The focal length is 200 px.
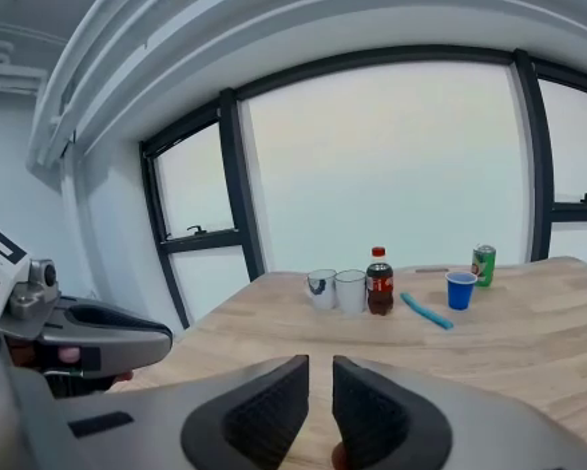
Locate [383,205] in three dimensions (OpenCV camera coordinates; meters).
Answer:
(0.455, -0.158, 0.972)

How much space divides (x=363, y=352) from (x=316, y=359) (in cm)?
8.7

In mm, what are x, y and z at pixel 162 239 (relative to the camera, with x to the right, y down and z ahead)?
(-1077, 14, 1536)

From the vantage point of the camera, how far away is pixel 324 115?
0.998m

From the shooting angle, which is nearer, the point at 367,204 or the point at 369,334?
the point at 369,334

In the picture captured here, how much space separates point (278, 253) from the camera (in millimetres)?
1238

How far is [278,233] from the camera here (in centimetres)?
121.2

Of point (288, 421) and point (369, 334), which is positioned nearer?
point (288, 421)

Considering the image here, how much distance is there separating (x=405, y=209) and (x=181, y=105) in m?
1.454

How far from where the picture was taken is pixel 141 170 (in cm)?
143.3

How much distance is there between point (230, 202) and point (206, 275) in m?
0.622

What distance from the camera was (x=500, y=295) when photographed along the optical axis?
1.147 ft

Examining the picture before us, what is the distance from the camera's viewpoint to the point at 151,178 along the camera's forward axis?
145.5 cm

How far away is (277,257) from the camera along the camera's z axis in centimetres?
124.7

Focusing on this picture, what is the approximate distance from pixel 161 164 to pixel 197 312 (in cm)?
125.3

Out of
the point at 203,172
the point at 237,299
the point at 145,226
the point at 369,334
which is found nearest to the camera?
the point at 369,334

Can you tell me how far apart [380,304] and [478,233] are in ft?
2.900

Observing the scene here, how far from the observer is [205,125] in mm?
1205

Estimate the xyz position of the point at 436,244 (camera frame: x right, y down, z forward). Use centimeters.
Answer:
(74.7, 3.5, 90.6)

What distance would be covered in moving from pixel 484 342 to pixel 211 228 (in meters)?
1.478

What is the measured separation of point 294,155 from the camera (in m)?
1.092

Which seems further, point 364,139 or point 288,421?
point 364,139

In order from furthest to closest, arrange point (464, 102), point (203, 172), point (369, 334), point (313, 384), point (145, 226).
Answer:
point (145, 226) > point (203, 172) > point (464, 102) > point (369, 334) > point (313, 384)
